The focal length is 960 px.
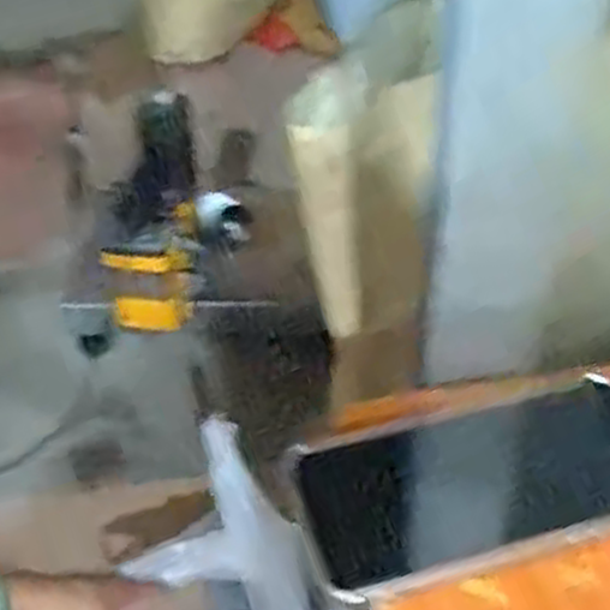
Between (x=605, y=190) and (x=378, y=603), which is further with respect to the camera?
(x=605, y=190)

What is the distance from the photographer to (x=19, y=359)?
132.5 cm

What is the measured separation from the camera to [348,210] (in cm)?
65.5

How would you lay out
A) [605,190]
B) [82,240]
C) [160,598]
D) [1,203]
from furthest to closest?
[1,203] > [82,240] > [160,598] > [605,190]

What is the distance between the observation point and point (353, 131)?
24.69 inches

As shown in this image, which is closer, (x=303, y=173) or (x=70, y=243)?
(x=303, y=173)

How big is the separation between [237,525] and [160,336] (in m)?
0.379

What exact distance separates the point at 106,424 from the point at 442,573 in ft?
3.032

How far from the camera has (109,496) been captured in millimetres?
1105

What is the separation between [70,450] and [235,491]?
36.2 cm

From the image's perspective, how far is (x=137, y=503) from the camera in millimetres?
1110

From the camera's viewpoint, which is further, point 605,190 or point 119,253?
point 119,253

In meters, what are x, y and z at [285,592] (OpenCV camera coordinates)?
(-0.020, 0.289, 0.963)

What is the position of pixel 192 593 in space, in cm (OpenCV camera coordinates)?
(-11.3, 29.1, 97.1)

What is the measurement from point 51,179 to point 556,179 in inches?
44.73

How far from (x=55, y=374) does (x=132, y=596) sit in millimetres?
430

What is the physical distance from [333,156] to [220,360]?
69.6 cm

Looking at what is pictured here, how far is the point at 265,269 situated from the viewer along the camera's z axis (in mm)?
1473

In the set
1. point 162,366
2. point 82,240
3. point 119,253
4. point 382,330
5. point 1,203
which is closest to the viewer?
point 382,330

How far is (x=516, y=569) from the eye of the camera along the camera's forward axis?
38.8cm

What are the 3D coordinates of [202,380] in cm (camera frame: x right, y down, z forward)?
(-13.7, 10.1, 129.5)

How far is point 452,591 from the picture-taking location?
381 mm

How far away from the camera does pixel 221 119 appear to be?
6.108 feet
